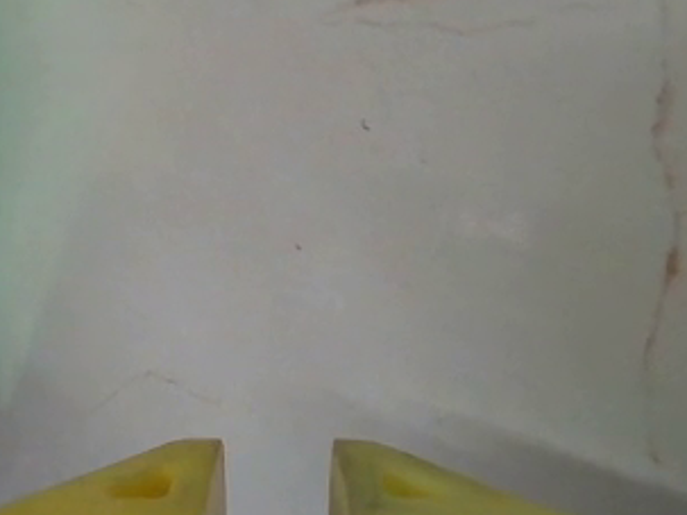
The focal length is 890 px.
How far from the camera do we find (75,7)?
137 mm

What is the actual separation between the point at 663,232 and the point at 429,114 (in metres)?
0.03

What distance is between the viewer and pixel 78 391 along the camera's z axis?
188 millimetres

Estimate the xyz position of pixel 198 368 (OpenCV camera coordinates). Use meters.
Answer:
(-0.025, 0.019, 0.154)

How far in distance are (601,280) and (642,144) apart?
0.02m

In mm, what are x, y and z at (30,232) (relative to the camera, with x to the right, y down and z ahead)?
(-63, -5, 176)

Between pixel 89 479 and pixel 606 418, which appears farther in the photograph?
pixel 606 418

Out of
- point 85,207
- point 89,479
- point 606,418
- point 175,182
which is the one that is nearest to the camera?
point 89,479

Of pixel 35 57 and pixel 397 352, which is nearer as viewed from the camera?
pixel 397 352

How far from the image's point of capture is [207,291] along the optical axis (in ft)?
0.47

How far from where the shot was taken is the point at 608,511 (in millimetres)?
109

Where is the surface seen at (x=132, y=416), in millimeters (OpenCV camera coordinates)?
(-42, 31, 176)

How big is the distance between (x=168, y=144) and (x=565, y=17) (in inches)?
2.69

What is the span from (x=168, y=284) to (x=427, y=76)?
0.07 metres

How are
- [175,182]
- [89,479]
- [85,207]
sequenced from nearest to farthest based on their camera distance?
[89,479] → [175,182] → [85,207]

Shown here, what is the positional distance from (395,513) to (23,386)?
0.15 meters

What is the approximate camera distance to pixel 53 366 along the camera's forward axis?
0.627 ft

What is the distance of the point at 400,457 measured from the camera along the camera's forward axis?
0.09 metres

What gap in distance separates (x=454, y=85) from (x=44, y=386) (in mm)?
136

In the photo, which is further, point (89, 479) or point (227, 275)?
point (227, 275)

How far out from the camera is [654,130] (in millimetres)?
86

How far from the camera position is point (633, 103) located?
0.284 ft

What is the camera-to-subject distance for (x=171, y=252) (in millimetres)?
145
